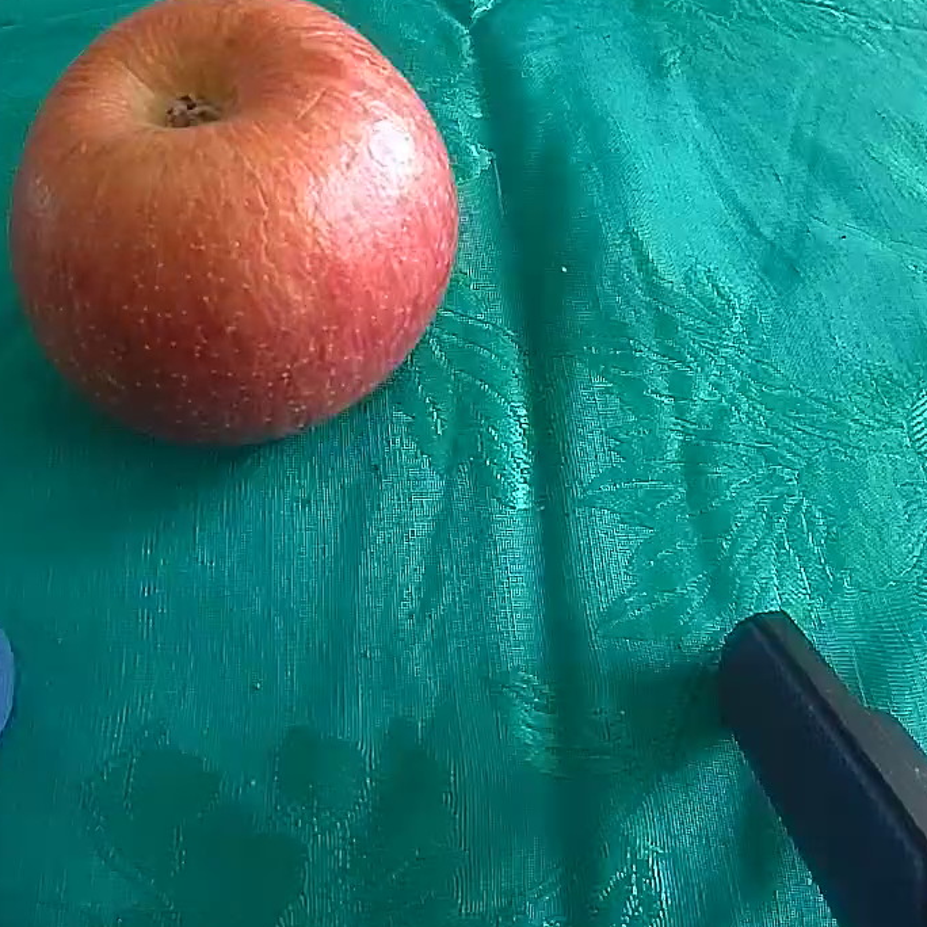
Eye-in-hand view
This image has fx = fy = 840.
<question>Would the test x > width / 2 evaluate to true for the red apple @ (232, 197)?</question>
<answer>no</answer>
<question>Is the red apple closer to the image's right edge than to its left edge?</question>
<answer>no</answer>
